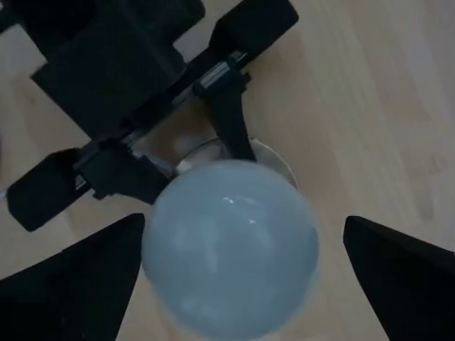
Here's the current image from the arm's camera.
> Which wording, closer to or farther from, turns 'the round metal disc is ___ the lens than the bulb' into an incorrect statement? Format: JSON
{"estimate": "closer to"}
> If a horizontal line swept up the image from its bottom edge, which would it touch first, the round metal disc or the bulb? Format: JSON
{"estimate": "the bulb"}
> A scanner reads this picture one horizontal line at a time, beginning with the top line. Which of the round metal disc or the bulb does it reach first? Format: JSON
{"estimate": "the round metal disc"}
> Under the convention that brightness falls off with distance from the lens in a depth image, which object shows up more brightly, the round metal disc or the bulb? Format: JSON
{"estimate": "the bulb"}
